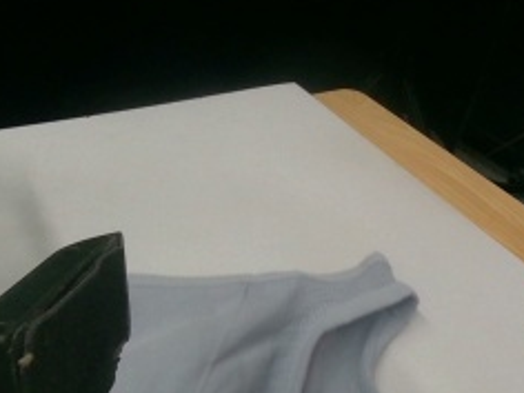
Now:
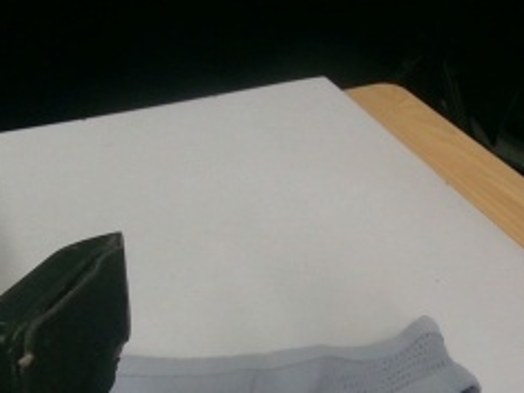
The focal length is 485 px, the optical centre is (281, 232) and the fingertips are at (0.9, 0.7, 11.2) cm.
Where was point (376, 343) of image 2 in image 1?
[339, 271]
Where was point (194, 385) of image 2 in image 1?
[202, 292]
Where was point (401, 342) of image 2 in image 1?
[358, 269]
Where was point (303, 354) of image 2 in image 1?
[283, 275]
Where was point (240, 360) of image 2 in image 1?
[233, 278]
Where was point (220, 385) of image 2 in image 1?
[222, 291]
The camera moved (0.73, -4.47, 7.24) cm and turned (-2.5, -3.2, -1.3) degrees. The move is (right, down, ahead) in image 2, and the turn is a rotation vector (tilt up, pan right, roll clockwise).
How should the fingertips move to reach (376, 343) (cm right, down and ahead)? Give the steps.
In image 1: (339, 271)
Lens distortion: small
With the camera's turn undone = (339, 271) rotated by (2.5, 3.2, 1.3) degrees = (366, 252)
Disparity in y = 252 - 343 = -91 px
Pixels from centre = 252 - 232 = 20 px
Depth = (focal length · move down - pixels from centre · move ahead) / disparity = (485 · (-4.47) - 20 · 7.24) / (-91) = (-2167.95 - 144.8) / (-91) = -2312.75 / (-91) = 25.4 cm
Right of the camera = (x - centre x) · depth / focal length = (376 - 281) · 25.4 / 485 = 5.0 cm
Down from the camera = (y - centre y) · depth / focal length = (343 - 232) · 25.4 / 485 = 5.8 cm
Offset = (right, down, depth) - fingertips = (5.0, 5.8, 25.4) - (0.9, 0.7, 11.2) = (4.1, 5.1, 14.2) cm
Would the fingertips close on that exact spot? no
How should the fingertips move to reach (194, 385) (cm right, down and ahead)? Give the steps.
In image 1: (202, 292)
Lens distortion: small
With the camera's turn undone = (202, 292) rotated by (2.5, 3.2, 1.3) degrees = (229, 269)
Disparity in y = 269 - 385 = -116 px
Pixels from centre = 269 - 232 = 37 px
Depth = (focal length · move down - pixels from centre · move ahead) / disparity = (485 · (-4.47) - 37 · 7.24) / (-116) = (-2167.95 - 267.88) / (-116) = -2435.83 / (-116) = 21.0 cm
Right of the camera = (x - centre x) · depth / focal length = (194 - 281) · 21.0 / 485 = -3.8 cm
Down from the camera = (y - centre y) · depth / focal length = (385 - 232) · 21.0 / 485 = 6.6 cm
Offset = (right, down, depth) - fingertips = (-3.8, 6.6, 21.0) - (0.9, 0.7, 11.2) = (-4.7, 5.9, 9.8) cm
Would the fingertips close on that exact spot? no
